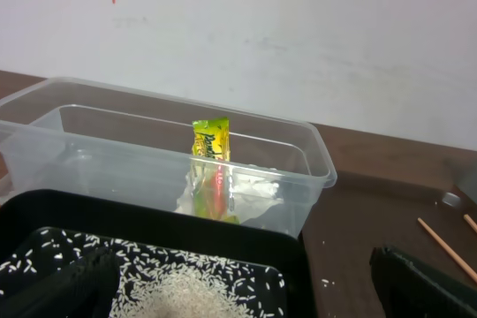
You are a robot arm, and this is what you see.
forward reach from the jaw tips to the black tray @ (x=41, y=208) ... 14.5 centimeters.
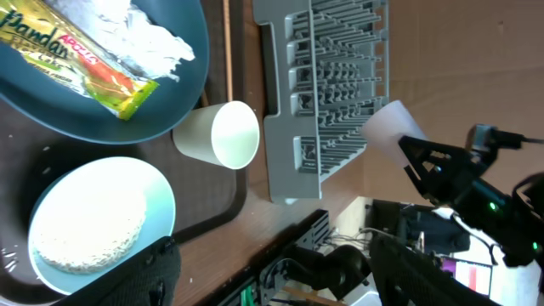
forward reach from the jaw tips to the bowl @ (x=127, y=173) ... 15.8 centimeters.
